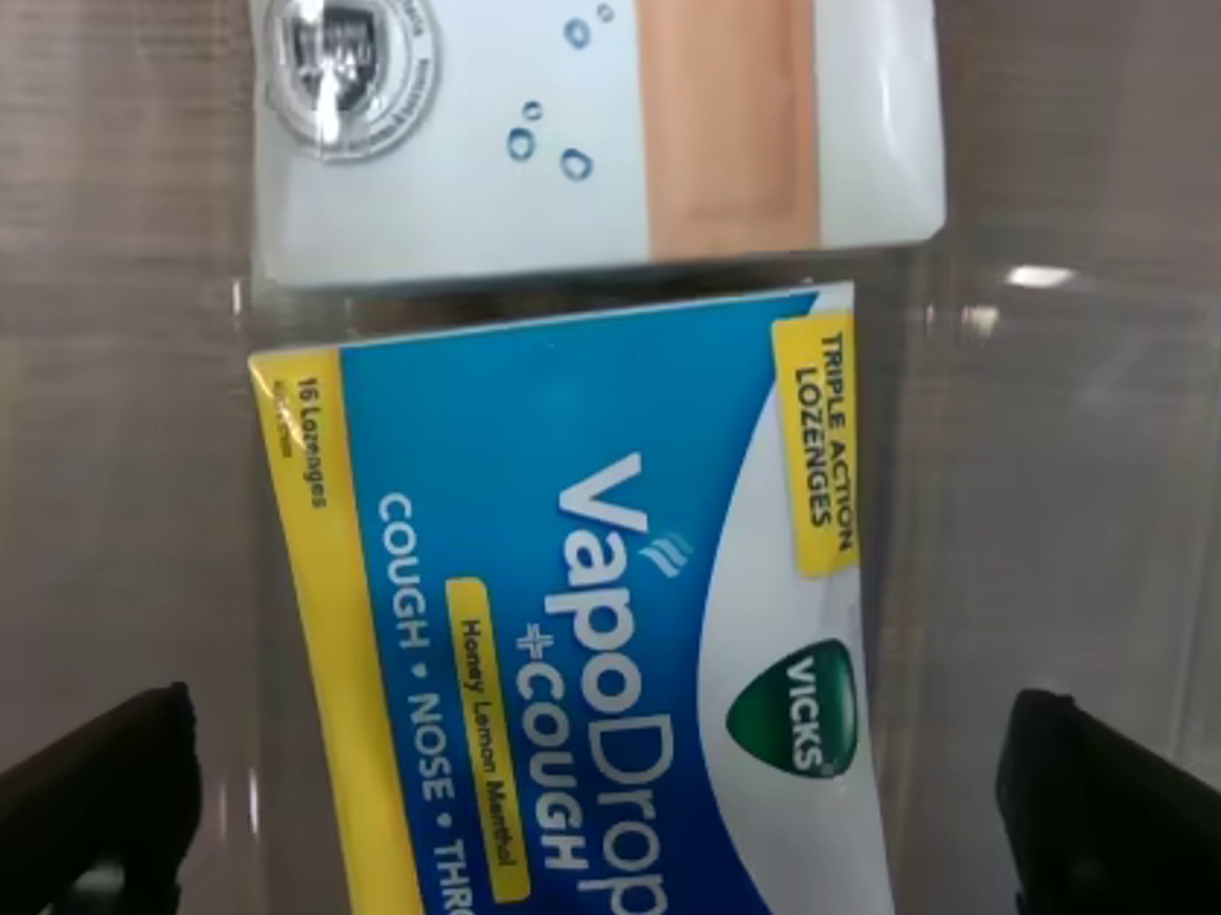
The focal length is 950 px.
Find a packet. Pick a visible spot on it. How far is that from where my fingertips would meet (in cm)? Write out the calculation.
Where the fingertips would meet: pixel (594, 739), depth ~ 9.5 cm
Packet: pixel (566, 485), depth ~ 11.8 cm
Forward = object depth - fingertip depth = 11.8 - 9.5 = 2.3 cm
Right of the fingertips ~ -0.4 cm
Down from the fingertips ~ -2.4 cm
Distance = sqrt(forward**2 + right**2 + down**2) = sqrt(2.3**2 + (-0.4)**2 + (-2.4)**2) = 3.3 cm
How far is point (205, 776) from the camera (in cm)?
16.4
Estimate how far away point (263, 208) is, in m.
0.106
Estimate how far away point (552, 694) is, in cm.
12.1
